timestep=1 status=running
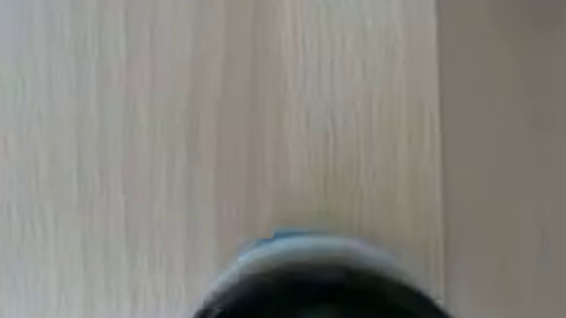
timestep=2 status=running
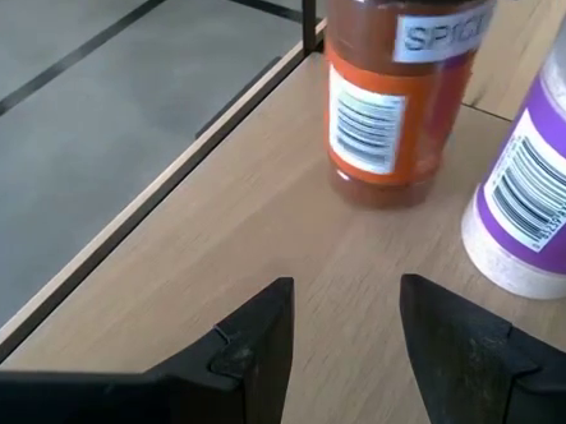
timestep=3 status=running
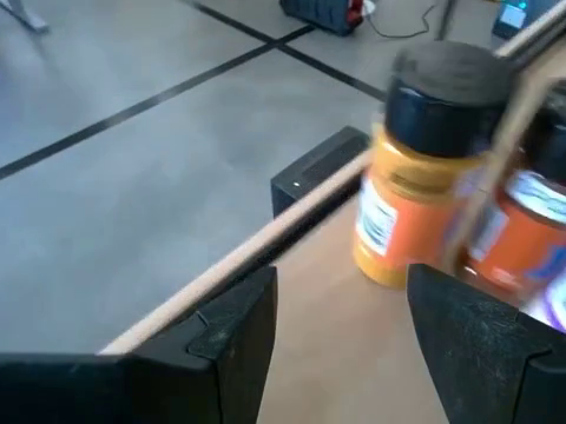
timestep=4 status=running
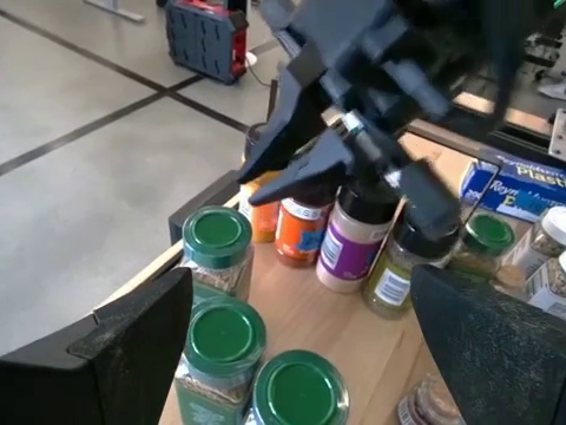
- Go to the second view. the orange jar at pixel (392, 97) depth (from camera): 12.0 centimeters
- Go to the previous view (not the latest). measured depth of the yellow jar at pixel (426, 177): 13.7 centimeters
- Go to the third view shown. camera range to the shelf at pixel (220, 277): 23.8 centimeters
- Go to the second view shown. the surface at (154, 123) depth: 146.0 centimeters
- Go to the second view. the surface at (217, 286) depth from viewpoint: 14.6 centimeters
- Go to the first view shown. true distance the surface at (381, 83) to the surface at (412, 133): 1.5 centimeters
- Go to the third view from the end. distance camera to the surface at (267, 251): 15.3 centimeters
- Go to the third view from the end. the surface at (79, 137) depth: 144.8 centimeters
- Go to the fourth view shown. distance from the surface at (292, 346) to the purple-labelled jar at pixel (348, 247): 9.1 centimeters
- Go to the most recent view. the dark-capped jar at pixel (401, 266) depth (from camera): 29.2 centimeters
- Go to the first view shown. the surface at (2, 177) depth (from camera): 19.3 centimeters
